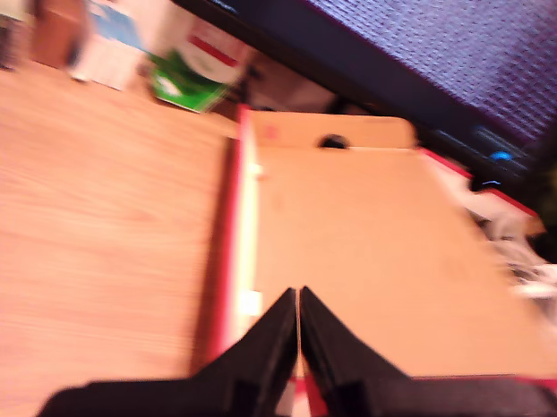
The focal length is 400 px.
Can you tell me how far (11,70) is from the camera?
421mm

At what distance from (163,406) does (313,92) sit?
19.67 inches

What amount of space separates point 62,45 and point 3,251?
0.896 feet

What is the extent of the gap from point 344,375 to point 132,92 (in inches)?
20.76

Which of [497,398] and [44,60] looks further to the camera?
[44,60]

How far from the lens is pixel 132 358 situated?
264 millimetres

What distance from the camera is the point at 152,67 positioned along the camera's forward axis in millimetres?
509

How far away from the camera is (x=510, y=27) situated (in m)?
0.50

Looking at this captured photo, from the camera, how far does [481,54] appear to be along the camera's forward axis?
20.16 inches

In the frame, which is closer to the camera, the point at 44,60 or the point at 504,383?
the point at 504,383

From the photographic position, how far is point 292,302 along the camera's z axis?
0.12 m

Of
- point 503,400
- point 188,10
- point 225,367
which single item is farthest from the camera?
point 188,10

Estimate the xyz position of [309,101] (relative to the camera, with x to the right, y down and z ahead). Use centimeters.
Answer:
(4.0, -13.9, 52.5)

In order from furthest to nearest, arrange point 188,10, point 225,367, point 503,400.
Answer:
point 188,10, point 225,367, point 503,400

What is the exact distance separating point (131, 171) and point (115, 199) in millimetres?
52

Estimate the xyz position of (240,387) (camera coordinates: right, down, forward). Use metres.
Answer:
(-0.006, 0.027, 0.061)

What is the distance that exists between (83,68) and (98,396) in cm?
48.8

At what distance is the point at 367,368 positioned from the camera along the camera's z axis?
0.08m

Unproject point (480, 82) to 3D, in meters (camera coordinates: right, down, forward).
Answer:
(0.264, -0.165, 0.530)

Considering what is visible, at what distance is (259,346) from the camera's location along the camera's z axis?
9.2 centimetres

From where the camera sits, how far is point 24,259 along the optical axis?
10.68 inches

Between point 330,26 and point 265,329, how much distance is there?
1.456ft

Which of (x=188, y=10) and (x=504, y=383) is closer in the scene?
(x=504, y=383)
